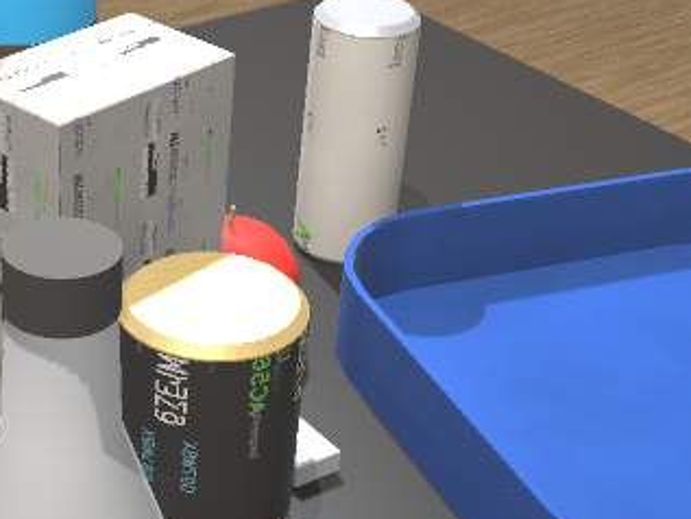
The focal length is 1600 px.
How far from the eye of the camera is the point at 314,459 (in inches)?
26.88

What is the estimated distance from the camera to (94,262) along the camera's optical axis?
0.38 m

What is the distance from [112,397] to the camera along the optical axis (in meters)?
0.40

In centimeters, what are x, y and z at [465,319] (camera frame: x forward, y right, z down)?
(80.9, 5.9, 3.0)

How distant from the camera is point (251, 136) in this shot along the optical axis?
3.190 ft

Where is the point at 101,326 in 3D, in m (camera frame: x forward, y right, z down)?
(0.386, -0.059, 0.016)

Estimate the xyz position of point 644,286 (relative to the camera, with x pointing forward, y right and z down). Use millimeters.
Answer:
(853, 153, 14)

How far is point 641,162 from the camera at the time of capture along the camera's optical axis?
0.99 meters

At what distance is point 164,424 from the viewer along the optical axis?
59.0cm

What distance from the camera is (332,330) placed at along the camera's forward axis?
79.4 centimetres

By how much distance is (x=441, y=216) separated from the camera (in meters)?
0.81

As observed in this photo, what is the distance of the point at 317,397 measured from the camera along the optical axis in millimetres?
743
